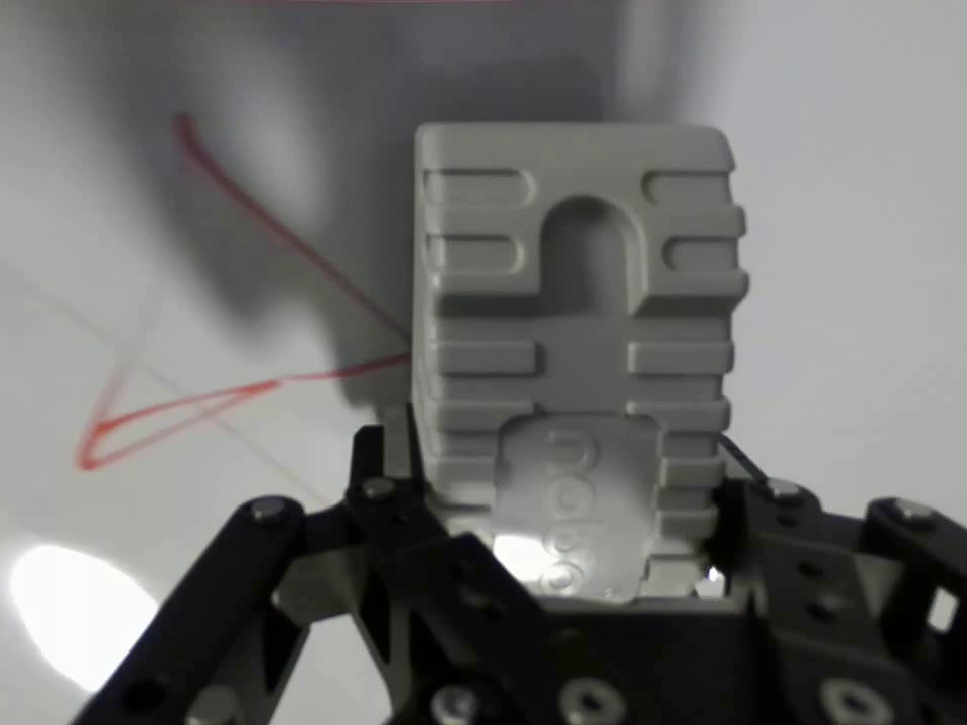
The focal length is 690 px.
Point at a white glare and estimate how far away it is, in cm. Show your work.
Pixel: (87, 610)
Edges: (39, 648), (106, 562)
Size in pixels = √((106 - 39)² + (648 - 562)²) = 109 px
Real size ≈ 2.8 cm
Distance from the camera = focal length · real size / size in pixels = 690 · 2.8 / 109 = 17.7 cm
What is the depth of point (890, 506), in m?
0.12
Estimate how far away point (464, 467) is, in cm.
12.3
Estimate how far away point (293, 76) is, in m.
0.14
